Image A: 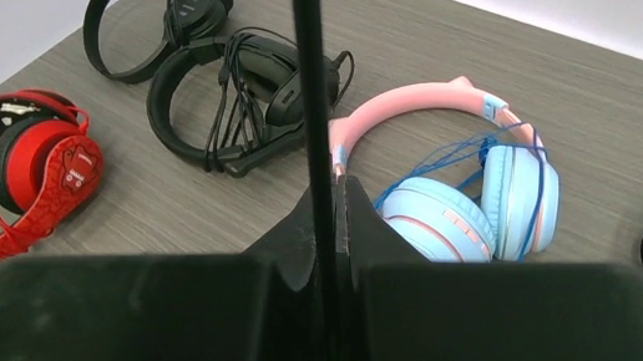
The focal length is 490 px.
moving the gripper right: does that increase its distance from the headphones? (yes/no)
yes

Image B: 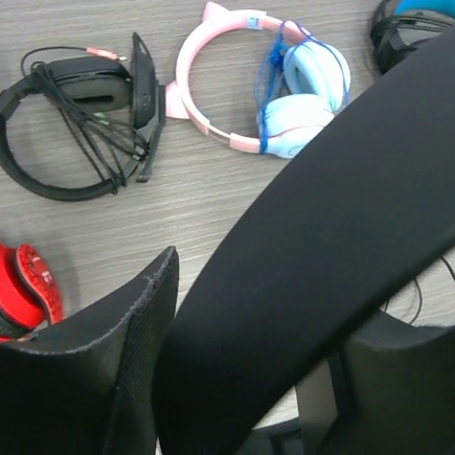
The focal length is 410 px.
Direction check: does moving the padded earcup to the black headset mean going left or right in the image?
left

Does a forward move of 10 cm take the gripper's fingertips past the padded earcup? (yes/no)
no

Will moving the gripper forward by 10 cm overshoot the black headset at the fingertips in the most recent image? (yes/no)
no

